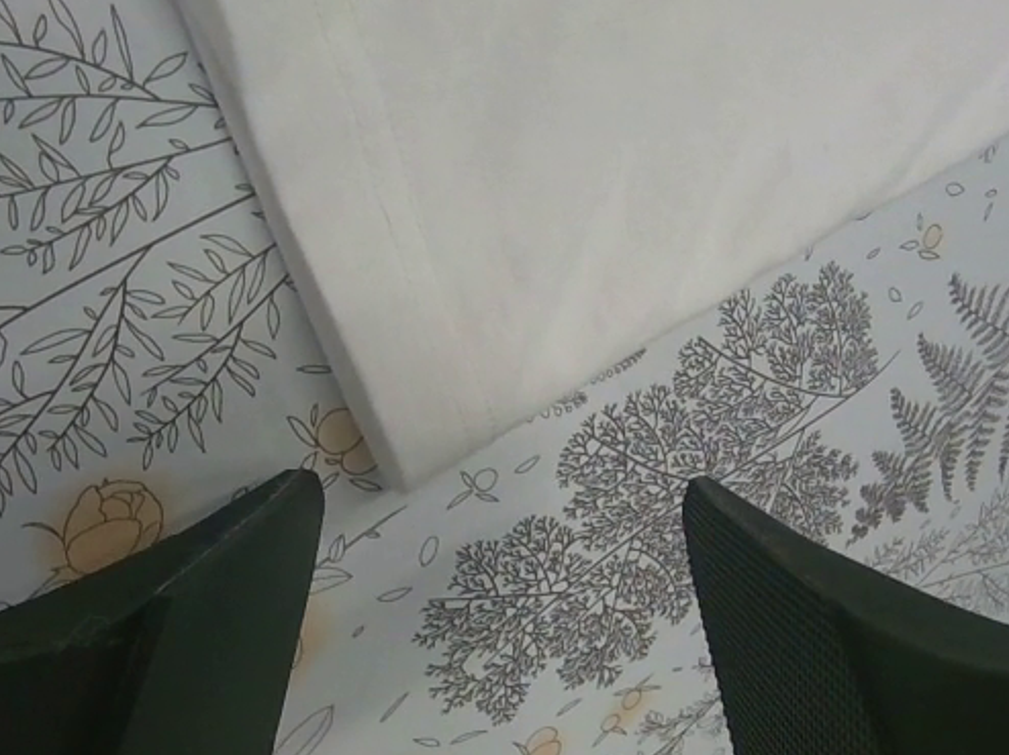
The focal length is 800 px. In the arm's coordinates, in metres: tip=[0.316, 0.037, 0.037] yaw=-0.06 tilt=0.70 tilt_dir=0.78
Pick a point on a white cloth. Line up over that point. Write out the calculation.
White cloth: pixel (534, 123)
Going straight down, the gripper lands at: (465, 465)
Gap right in the image ≈ 0.019 m
Gap up in the image ≈ 0.064 m
Image right, in the arm's axes = (cos(yaw), sin(yaw)) = (cos(-0.06), sin(-0.06)) = (0.998, -0.060)
Image up, in the arm's axes = (-sin(yaw), cos(yaw)) = (0.060, 0.998)
Move = gap right * image right + gap up * image up = 0.019 * (0.998, -0.060) + 0.064 * (0.060, 0.998) = (0.023, 0.063) m
Goal = tip + move = (0.316, 0.037) + (0.023, 0.063) = (0.339, 0.100) m
Length of the move = sqrt(0.023^2 + 0.063^2) = 0.067 m
Already lined up (within 0.02 m)? 0.067 >= 0.02, so no
